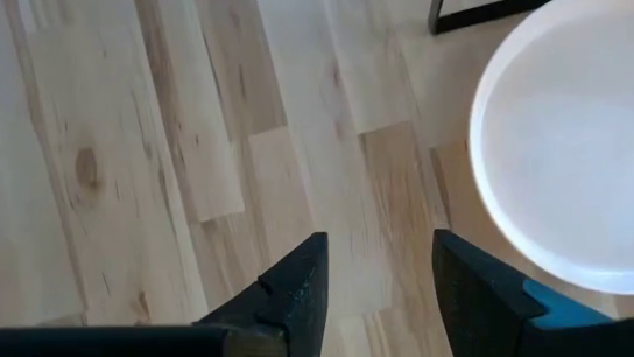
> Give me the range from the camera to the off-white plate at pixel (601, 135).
About 230 mm
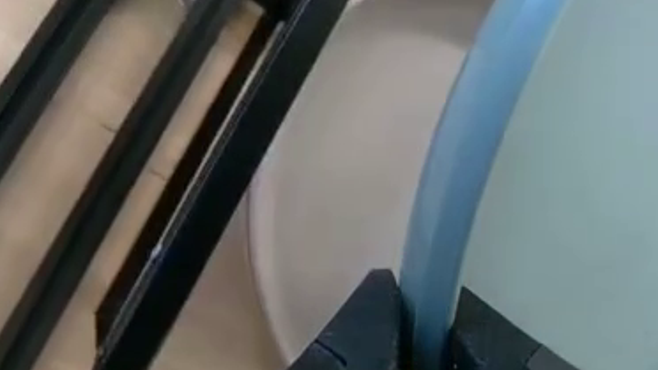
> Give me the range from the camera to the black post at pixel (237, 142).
About 163 mm
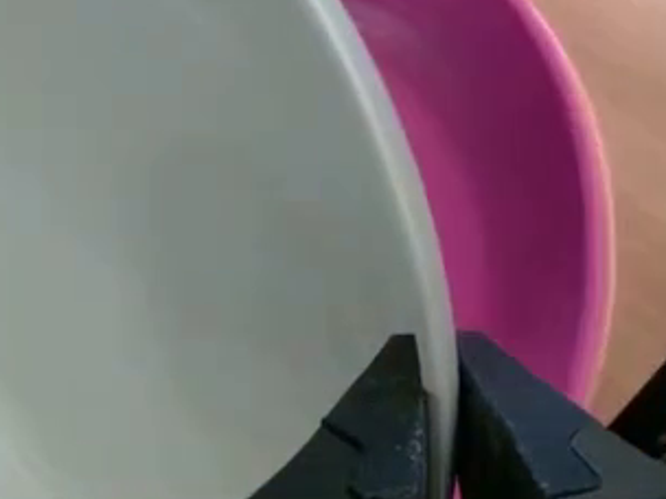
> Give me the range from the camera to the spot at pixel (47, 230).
About 171 mm
